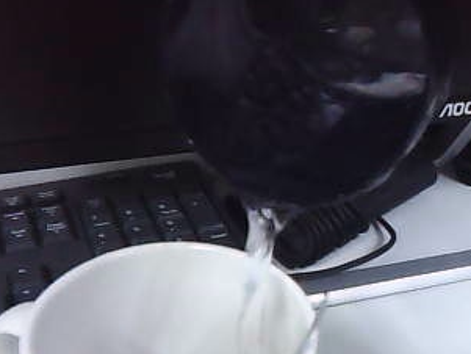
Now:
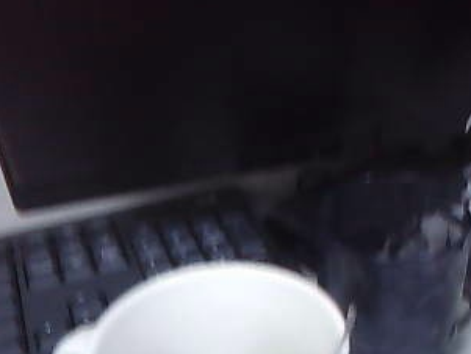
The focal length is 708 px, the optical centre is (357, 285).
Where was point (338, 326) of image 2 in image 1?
[306, 315]
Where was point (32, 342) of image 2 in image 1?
out of view
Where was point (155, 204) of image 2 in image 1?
[107, 177]
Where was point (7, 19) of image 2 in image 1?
out of view
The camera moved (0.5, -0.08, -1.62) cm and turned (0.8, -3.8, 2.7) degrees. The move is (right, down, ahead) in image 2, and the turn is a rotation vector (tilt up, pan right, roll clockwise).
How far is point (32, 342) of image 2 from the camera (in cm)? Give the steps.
Same point in image 1: out of view, so can't triangulate
Depth by eye ≈ 37.7 cm
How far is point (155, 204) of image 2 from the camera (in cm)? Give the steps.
Same point in image 1: (107, 177)
Lens distortion: small
With the camera's turn undone = (107, 177) rotated by (-0.8, 3.8, -2.7) degrees = (155, 200)
Disparity in y = 200 - 204 = -4 px, too small to triangulate
Depth by eye ≈ 48.2 cm
